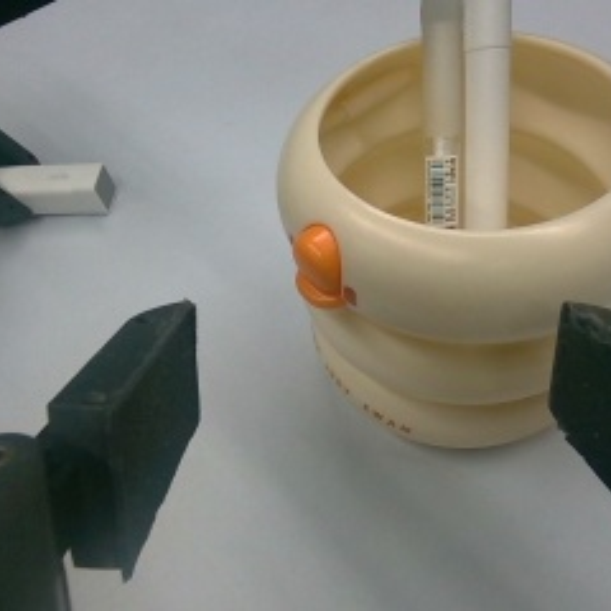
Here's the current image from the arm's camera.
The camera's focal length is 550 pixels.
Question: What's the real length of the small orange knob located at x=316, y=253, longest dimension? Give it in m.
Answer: 0.020 m

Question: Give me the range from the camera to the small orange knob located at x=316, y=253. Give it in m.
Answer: 0.127 m

